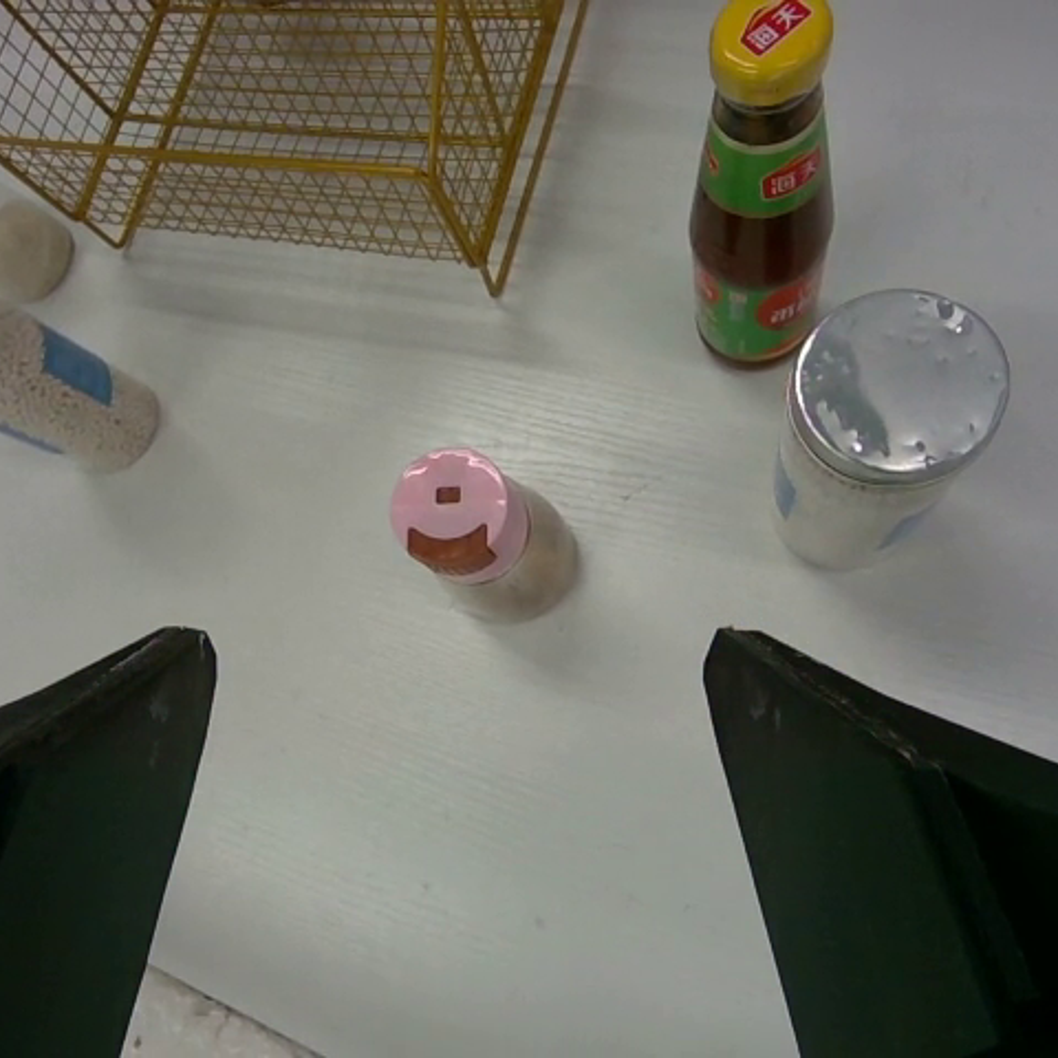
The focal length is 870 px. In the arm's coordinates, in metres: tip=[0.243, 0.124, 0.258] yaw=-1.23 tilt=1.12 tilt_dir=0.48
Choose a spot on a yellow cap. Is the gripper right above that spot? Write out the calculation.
Yellow cap: pixel (772, 56)
Spot straight below the gripper: (626, 706)
Gap right in the picture ~ 0.069 m
Gap up in the picture ~ 0.168 m
Picture right, in the arm's axes = (cos(yaw), sin(yaw)) = (cos(-1.23), sin(-1.23)) = (0.334, -0.942)
Picture up, in the arm's axes = (-sin(yaw), cos(yaw)) = (0.942, 0.334)
Move = gap right * picture right + gap up * picture up = 0.069 * (0.334, -0.942) + 0.168 * (0.942, 0.334) = (0.181, -0.009) m
New position = tip + move = (0.243, 0.124) + (0.181, -0.009) = (0.424, 0.115) m
Length of the move = sqrt(0.181**2 + (-0.009)**2) = 0.181 m
Lined up (within 0.02 m)? 0.181 >= 0.02, so no
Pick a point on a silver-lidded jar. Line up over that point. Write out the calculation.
Silver-lidded jar: pixel (887, 430)
Spot straight below the gripper: (626, 706)
Gap right in the picture ~ 0.094 m
Gap up in the picture ~ 0.071 m
Picture right, in the arm's axes = (cos(yaw), sin(yaw)) = (cos(-1.23), sin(-1.23)) = (0.334, -0.942)
Picture up, in the arm's axes = (-sin(yaw), cos(yaw)) = (0.942, 0.334)
Move = gap right * picture right + gap up * picture up = 0.094 * (0.334, -0.942) + 0.071 * (0.942, 0.334) = (0.098, -0.065) m
New position = tip + move = (0.243, 0.124) + (0.098, -0.065) = (0.341, 0.059) m
Length of the move = sqrt(0.098**2 + (-0.065)**2) = 0.118 m
Lined up before the move (within 0.02 m)? 0.118 >= 0.02, so no
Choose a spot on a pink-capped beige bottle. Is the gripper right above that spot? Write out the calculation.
Pink-capped beige bottle: pixel (463, 530)
Spot straight below the gripper: (626, 706)
Gap right in the picture ~ -0.044 m
Gap up in the picture ~ 0.060 m
Picture right, in the arm's axes = (cos(yaw), sin(yaw)) = (cos(-1.23), sin(-1.23)) = (0.334, -0.942)
Picture up, in the arm's axes = (-sin(yaw), cos(yaw)) = (0.942, 0.334)
Move = gap right * picture right + gap up * picture up = -0.044 * (0.334, -0.942) + 0.060 * (0.942, 0.334) = (0.042, 0.061) m
New position = tip + move = (0.243, 0.124) + (0.042, 0.061) = (0.285, 0.185) m
Length of the move = sqrt(0.042**2 + 0.061**2) = 0.074 m
Lined up (within 0.02 m)? 0.074 >= 0.02, so no
